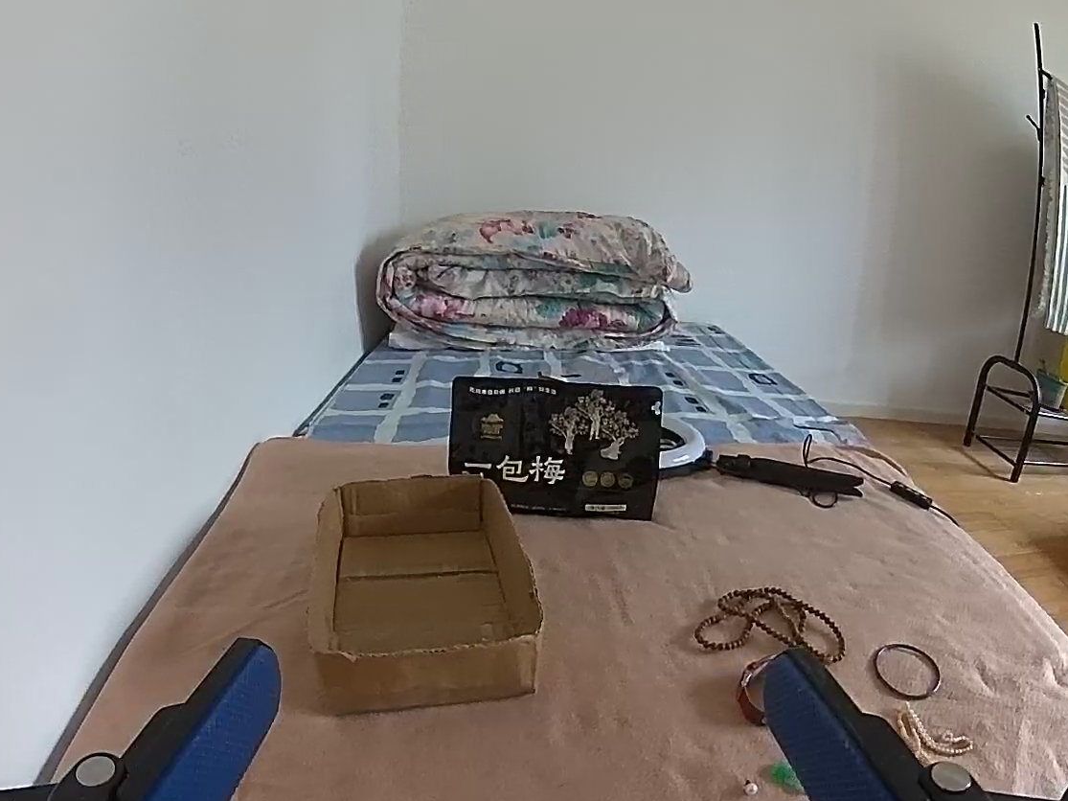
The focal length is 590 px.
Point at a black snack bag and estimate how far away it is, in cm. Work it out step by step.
Position in the image: (563, 448)
Endpoints: (449, 439), (658, 454)
Apparent span = √((658 − 449)² + (454 − 439)²) = 210 px
Actual span ≈ 23.4 cm
Distance from the camera = focal length × actual span ÷ apparent span = 590 × 23.4 ÷ 210 = 65.7 cm
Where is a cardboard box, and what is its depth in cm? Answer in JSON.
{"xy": [425, 604], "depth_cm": 51.6}
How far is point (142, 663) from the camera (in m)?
0.419
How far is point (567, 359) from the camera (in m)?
1.319
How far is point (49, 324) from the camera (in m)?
0.344
